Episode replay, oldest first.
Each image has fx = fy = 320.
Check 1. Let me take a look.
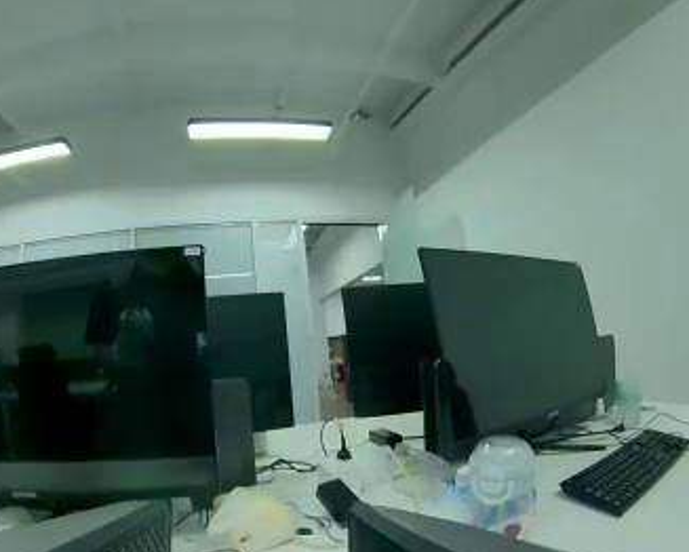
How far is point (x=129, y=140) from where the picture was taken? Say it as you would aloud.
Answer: Two hundred seventy-seven centimetres
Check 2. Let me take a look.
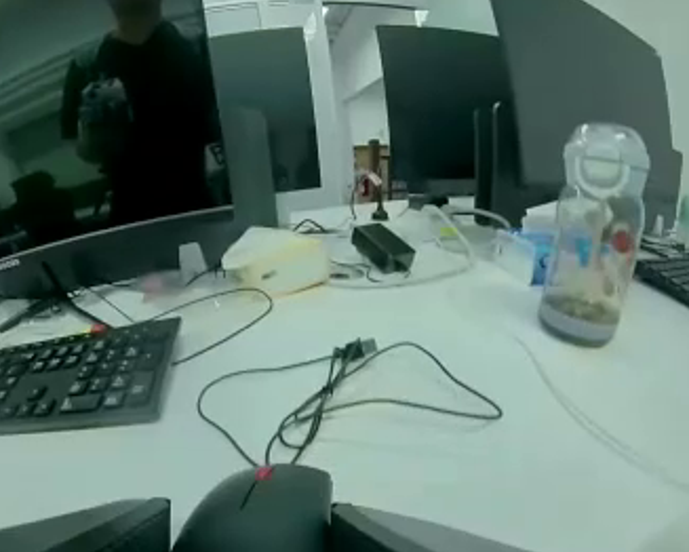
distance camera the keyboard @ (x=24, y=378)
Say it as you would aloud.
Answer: Seventeen centimetres
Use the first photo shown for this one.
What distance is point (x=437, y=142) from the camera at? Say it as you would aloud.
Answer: Three hundred twenty-seven centimetres
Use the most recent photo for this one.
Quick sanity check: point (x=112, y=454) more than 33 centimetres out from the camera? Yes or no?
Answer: No
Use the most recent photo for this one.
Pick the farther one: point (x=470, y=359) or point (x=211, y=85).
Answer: Point (x=211, y=85)
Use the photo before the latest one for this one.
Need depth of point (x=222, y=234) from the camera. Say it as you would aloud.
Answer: Two hundred ninety-seven centimetres
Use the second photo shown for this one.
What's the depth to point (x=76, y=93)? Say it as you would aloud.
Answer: Twenty-six centimetres
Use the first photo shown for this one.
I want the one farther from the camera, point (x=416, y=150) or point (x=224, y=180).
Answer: Point (x=416, y=150)
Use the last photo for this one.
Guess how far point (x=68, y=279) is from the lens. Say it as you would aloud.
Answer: Forty centimetres
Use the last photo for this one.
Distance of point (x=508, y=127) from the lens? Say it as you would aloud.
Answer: Fifty-nine centimetres
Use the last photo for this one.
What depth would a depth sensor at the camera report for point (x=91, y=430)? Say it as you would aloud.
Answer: Sixteen centimetres
